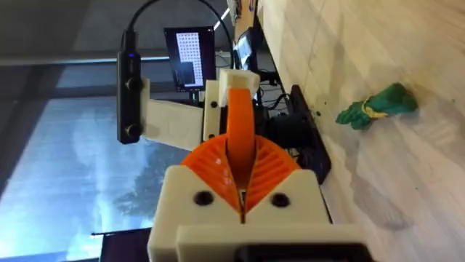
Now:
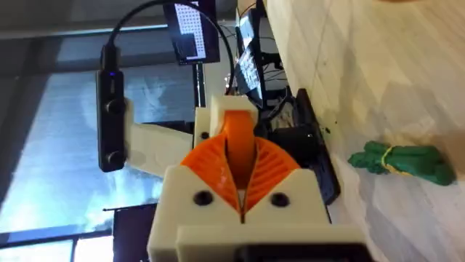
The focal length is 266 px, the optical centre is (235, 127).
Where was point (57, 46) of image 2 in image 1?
[58, 73]
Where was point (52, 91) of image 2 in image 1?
[49, 115]
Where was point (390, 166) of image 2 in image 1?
[369, 108]
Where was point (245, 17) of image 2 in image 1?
[243, 38]
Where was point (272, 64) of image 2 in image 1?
[268, 81]
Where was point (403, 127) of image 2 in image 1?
[378, 83]
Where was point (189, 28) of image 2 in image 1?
[188, 57]
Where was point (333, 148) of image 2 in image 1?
[324, 129]
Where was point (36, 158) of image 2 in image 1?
[26, 181]
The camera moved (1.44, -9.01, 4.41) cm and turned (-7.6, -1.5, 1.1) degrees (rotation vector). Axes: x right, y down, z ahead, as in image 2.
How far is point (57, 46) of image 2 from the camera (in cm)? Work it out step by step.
Same point in image 1: (58, 73)
Lens distortion: small
With the camera's turn undone = (58, 73) rotated by (7.6, 1.5, -1.1) degrees = (60, 40)
Parallax in y = 40 - 46 = -6 px, too small to triangulate
Depth ~ 318.2 cm
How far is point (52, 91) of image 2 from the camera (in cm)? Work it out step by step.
Same point in image 1: (49, 115)
Lens distortion: small
With the camera's turn undone = (49, 115) rotated by (7.6, 1.5, -1.1) degrees = (56, 83)
Parallax in y = 83 - 91 = -8 px, too small to triangulate
Depth ~ 290.6 cm
